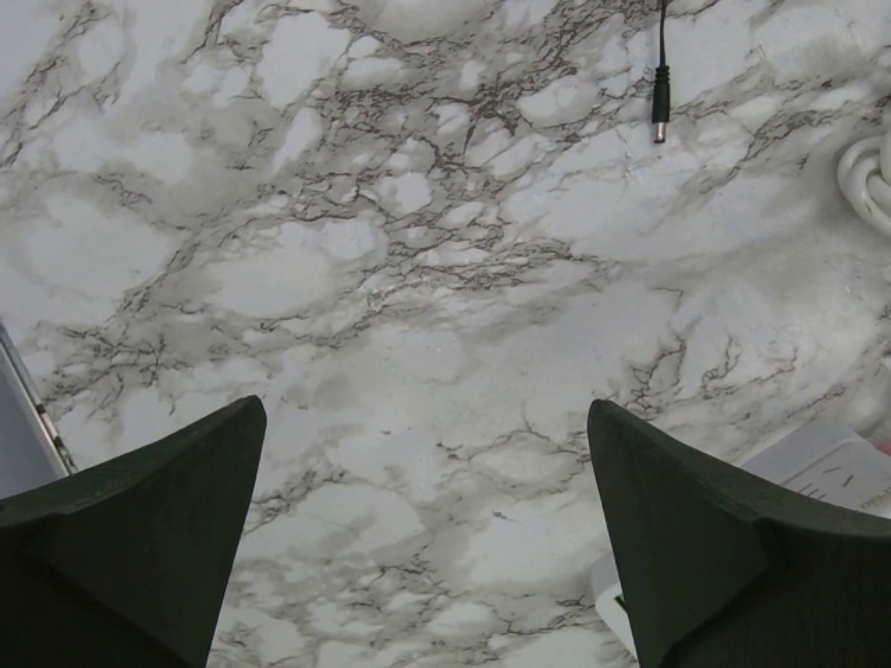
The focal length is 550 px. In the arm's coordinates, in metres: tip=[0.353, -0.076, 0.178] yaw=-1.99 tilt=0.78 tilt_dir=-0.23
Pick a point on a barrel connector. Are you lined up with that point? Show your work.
Barrel connector: pixel (660, 118)
Spot straight below the gripper: (489, 341)
Error right in the image: about 0.086 m
Error up in the image: about 0.114 m
Image right, in the arm's axes = (cos(yaw), sin(yaw)) = (cos(-1.99), sin(-1.99)) = (-0.407, -0.913)
Image up, in the arm's axes = (-sin(yaw), cos(yaw)) = (0.913, -0.407)
Move = error right * image right + error up * image up = 0.086 * (-0.407, -0.913) + 0.114 * (0.913, -0.407) = (0.069, -0.125) m
Target = tip + move = (0.353, -0.076) + (0.069, -0.125) = (0.422, -0.201) m
Length of the move = sqrt(0.069^2 + (-0.125)^2) = 0.143 m
Lined up (within 0.02 m)? 0.143 >= 0.02, so no
